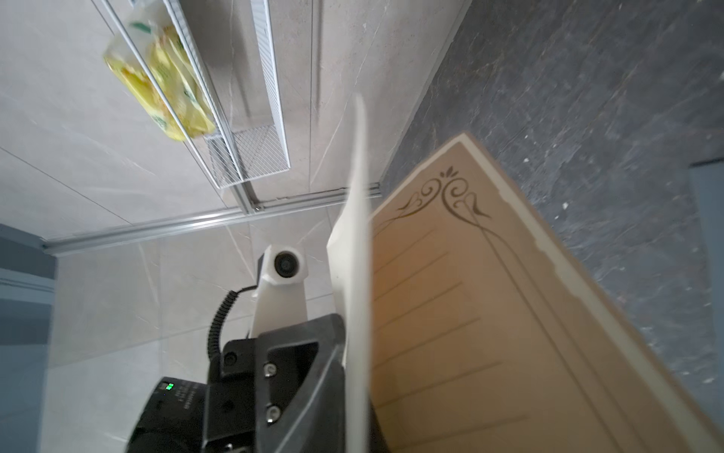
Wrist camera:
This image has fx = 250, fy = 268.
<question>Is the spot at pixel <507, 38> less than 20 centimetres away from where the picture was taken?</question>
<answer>nope</answer>
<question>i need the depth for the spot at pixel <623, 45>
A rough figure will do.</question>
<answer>22 centimetres</answer>
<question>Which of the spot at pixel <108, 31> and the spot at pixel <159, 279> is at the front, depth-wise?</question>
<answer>the spot at pixel <108, 31></answer>
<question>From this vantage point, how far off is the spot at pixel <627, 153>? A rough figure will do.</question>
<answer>23 centimetres</answer>
